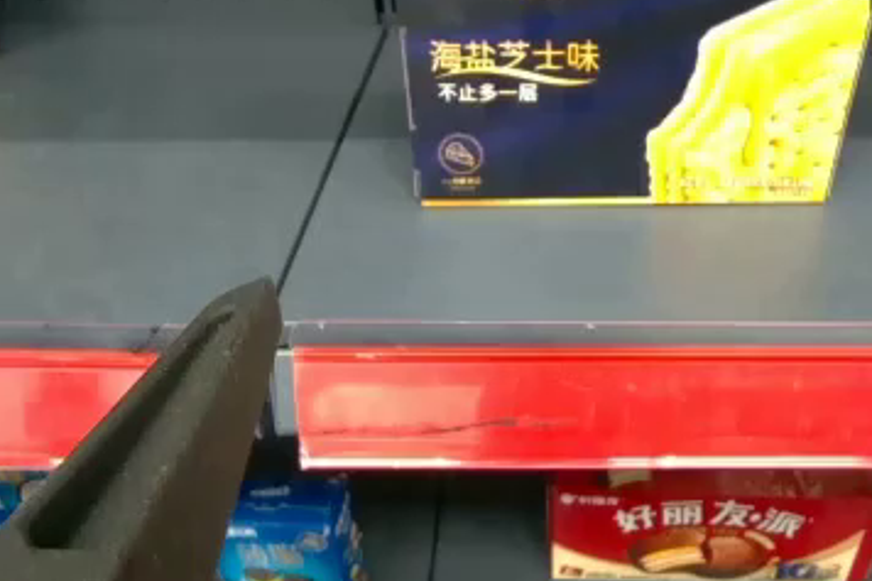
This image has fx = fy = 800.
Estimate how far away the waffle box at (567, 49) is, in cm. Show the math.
True size ≈ 16.3 cm
Opposite edges: (402, 49), (863, 49)
Size in the image = 863 − 402 = 461 px
Depth = focal length × true size ÷ size in the image = 800 × 16.3 ÷ 461 = 28.3 cm
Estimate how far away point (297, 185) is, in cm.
34.2
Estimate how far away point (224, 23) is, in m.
0.497
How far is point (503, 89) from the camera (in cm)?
29.4
